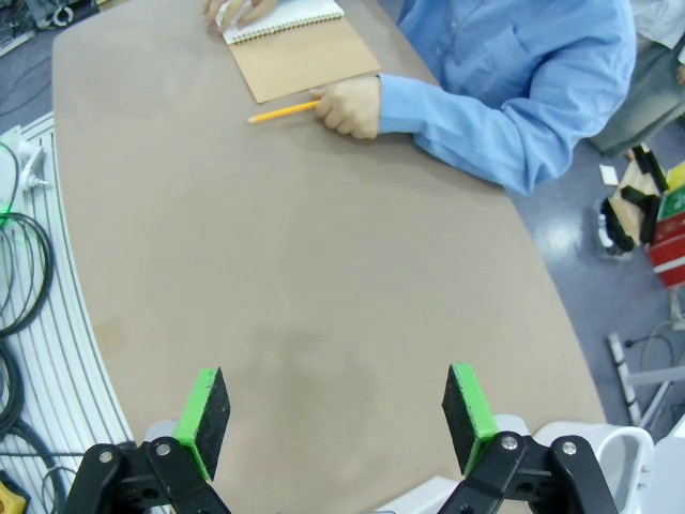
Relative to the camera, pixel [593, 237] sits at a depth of 162.8 cm.
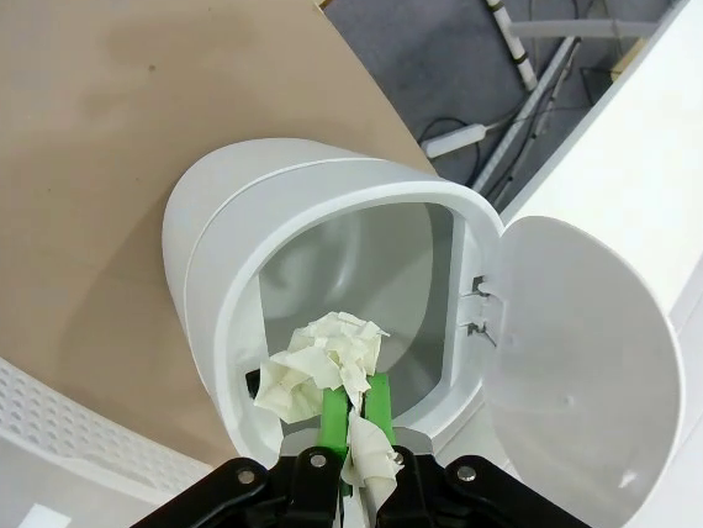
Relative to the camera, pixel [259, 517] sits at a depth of 9.0 cm.
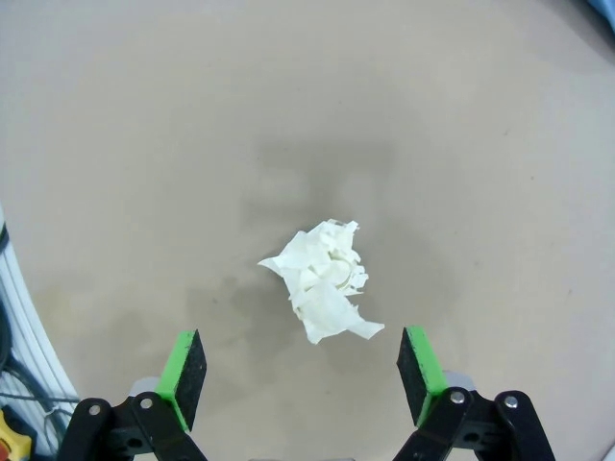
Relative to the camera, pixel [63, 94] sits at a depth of 19.9 cm.
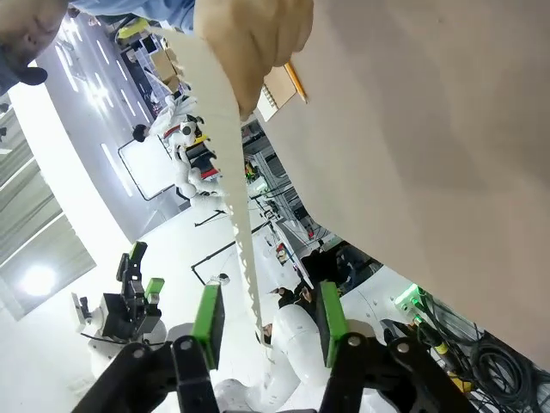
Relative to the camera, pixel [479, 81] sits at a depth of 15.4 cm.
